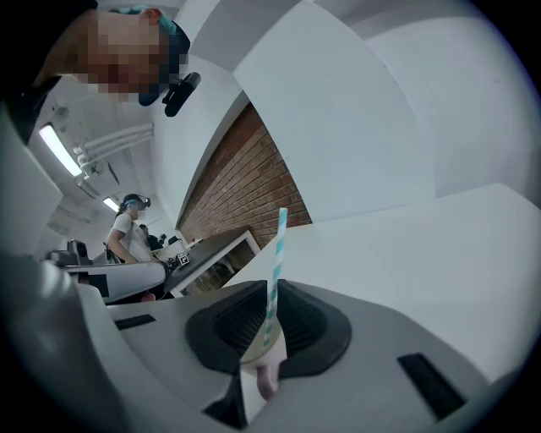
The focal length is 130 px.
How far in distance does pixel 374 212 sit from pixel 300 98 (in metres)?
0.40

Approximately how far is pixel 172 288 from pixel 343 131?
1084mm

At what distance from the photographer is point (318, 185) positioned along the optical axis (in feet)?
1.31

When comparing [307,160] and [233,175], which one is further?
[233,175]

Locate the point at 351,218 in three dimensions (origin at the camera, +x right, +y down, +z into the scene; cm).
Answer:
(24.9, 1.3, 36.5)

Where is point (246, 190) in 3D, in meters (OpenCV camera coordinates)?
(-0.192, -0.177, 0.921)

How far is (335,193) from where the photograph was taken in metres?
0.37

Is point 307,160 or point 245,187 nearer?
point 307,160

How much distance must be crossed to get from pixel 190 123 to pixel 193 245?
85.97 inches

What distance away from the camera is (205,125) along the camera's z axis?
646 millimetres

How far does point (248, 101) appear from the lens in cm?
51.5

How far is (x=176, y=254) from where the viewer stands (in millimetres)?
1217

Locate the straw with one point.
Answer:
[276,254]

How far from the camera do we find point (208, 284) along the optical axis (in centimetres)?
191.5

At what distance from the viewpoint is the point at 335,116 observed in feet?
0.88

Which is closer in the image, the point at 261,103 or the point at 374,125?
the point at 374,125

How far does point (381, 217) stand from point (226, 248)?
3.068 feet

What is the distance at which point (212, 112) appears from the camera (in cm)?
56.7
